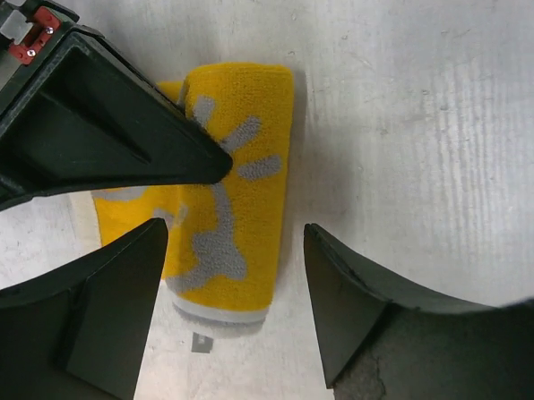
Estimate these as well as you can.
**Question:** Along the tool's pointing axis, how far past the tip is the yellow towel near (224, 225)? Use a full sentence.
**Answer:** Counting only the direction the gripper points, the yellow towel near (224, 225) is ahead of the jaw tips by 0.4 in.

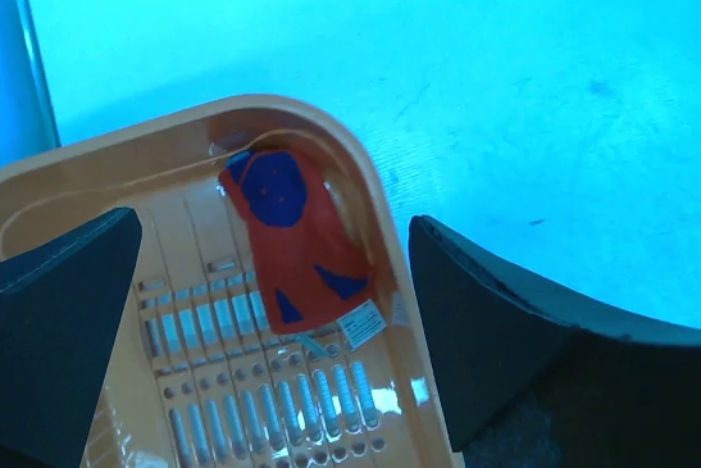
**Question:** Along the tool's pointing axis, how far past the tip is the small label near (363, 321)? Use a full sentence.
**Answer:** Counting only the direction the gripper points, the small label near (363, 321) is ahead of the jaw tips by 2.4 in.

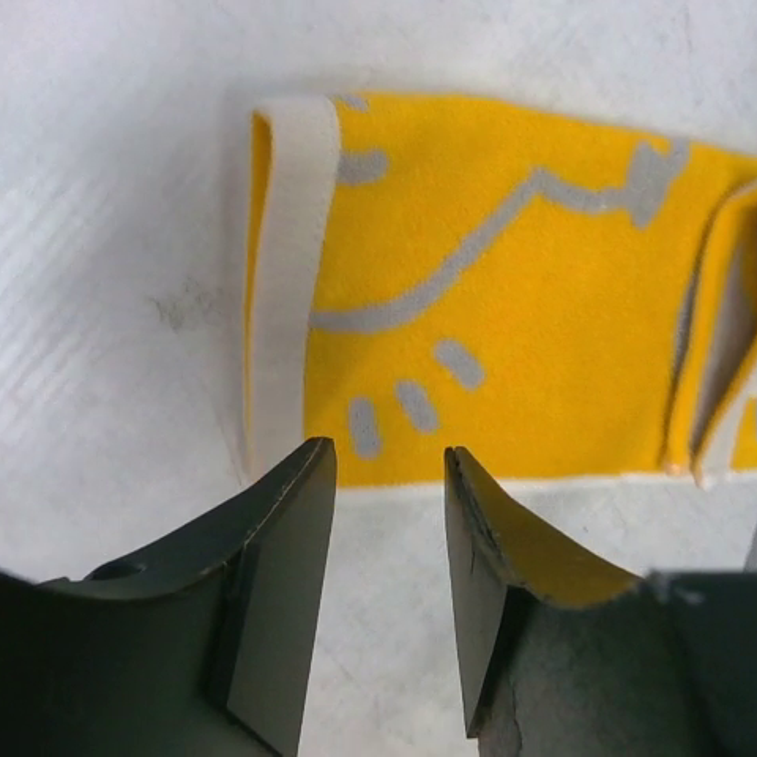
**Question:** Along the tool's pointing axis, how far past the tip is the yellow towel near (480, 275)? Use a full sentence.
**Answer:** Counting only the direction the gripper points, the yellow towel near (480, 275) is ahead of the jaw tips by 2.7 in.

